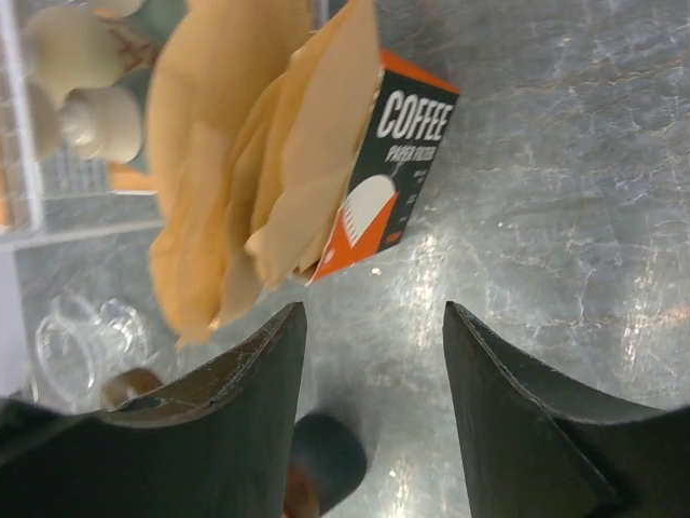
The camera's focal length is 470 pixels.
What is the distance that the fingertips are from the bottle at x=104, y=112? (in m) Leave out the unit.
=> 0.231
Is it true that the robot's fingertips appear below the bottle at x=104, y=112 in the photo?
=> yes
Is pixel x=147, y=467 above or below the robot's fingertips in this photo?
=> below
